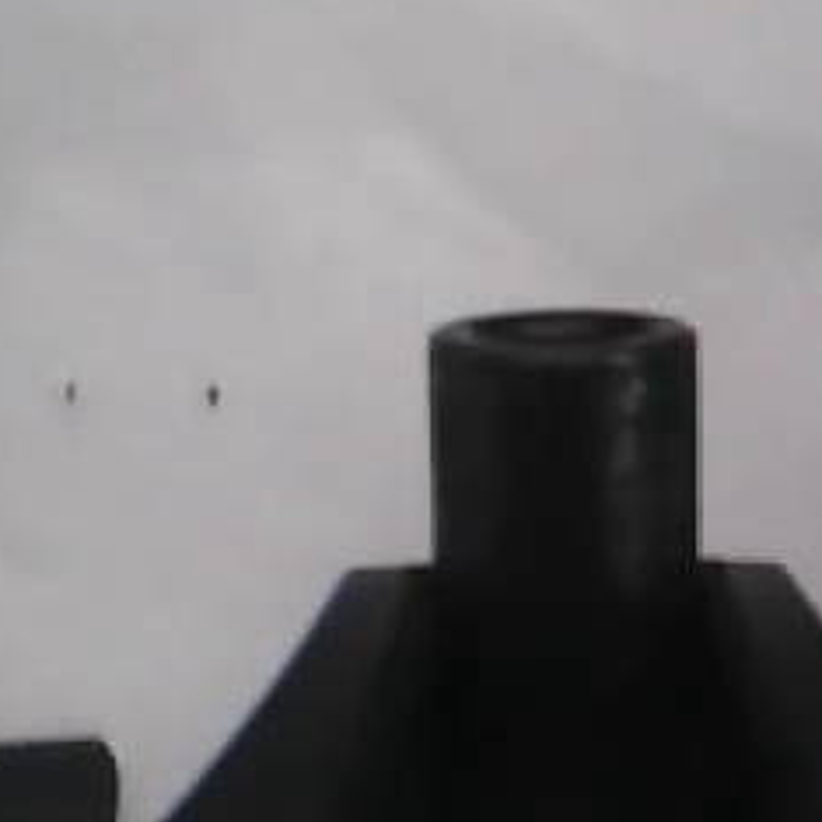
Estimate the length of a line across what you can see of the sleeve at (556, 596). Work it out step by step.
Real span ≈ 1.7 cm
Endpoints: (436, 602), (702, 591)
Span in the image = √((702 - 436)² + (602 - 591)²) = 266 px
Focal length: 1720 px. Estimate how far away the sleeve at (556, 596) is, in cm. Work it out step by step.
Depth = focal length · real span / span in the image = 1720 · 1.7 / 266 = 11.0 cm
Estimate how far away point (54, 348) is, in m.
0.325
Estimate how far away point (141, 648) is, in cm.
29.3
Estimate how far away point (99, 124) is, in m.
0.371
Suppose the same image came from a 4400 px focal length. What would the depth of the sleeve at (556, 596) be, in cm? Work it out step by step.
Depth = focal length · real span / span in the image = 4400 · 1.7 / 266 = 28.1 cm
